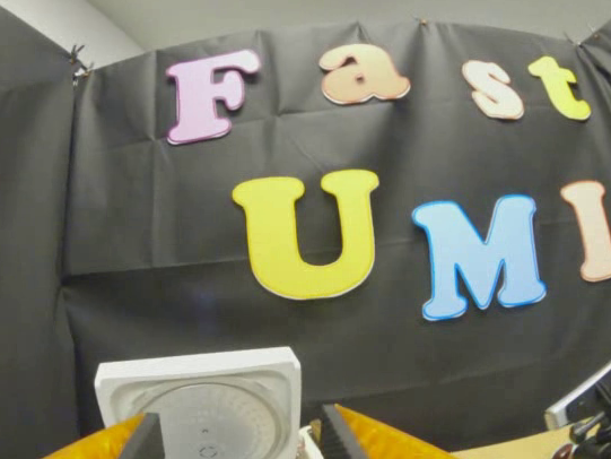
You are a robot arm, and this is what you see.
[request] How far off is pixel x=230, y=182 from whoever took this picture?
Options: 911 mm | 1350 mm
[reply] 911 mm
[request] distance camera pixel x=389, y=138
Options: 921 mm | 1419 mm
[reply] 921 mm
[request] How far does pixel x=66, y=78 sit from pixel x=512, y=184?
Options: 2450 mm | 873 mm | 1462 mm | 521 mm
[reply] 1462 mm
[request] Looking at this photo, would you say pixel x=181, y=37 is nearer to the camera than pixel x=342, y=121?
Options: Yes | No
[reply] No
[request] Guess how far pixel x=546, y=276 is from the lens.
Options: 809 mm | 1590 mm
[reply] 809 mm
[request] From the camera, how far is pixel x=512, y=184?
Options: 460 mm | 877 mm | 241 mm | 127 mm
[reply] 877 mm
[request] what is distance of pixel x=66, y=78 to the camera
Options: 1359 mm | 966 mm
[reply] 966 mm
